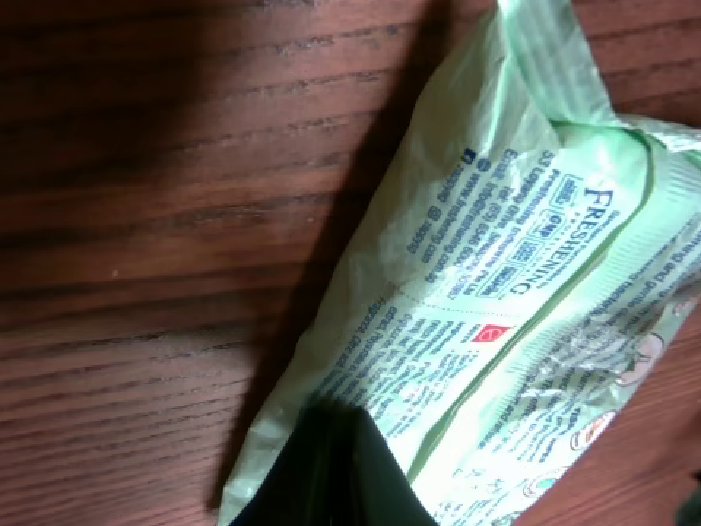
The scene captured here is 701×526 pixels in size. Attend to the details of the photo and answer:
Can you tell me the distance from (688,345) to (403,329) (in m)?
0.135

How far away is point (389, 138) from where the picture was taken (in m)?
0.080

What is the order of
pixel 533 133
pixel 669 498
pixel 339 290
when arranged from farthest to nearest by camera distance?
pixel 669 498
pixel 339 290
pixel 533 133

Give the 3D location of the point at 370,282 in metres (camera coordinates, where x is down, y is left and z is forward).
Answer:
(0.003, -0.003, 0.076)

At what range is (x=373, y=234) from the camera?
7.4 cm

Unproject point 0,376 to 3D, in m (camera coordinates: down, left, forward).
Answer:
(0.019, 0.060, 0.079)

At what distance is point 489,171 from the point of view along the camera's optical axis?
6.2 centimetres

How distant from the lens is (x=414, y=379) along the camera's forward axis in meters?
0.086

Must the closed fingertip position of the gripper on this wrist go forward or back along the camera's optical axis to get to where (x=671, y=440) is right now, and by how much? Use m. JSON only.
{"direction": "forward", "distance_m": 0.110}

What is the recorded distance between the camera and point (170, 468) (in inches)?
4.17

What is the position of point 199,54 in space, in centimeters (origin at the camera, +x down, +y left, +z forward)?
(-2.8, 2.0, 6.3)

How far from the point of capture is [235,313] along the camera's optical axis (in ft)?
0.291

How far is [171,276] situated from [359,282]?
32mm

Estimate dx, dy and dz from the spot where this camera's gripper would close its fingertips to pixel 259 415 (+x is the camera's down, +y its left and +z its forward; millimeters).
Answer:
(-2, 15, 4)

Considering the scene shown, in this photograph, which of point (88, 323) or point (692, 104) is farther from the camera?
point (692, 104)

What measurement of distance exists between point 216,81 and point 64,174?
0.025 metres

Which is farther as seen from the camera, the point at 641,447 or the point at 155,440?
the point at 641,447

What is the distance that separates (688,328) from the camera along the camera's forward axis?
154mm

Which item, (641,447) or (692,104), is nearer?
(692,104)

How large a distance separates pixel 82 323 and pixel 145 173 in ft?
0.097

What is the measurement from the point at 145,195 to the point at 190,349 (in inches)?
1.29

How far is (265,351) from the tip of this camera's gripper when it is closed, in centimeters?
2.1

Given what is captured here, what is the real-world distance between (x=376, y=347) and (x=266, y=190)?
32 millimetres

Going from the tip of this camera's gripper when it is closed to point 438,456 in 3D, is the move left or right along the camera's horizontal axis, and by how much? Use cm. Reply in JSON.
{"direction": "right", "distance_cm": 2.2}

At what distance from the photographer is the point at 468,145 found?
6.1 cm

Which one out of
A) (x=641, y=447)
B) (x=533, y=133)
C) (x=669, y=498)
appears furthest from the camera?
(x=669, y=498)

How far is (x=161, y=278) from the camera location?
0.260 feet
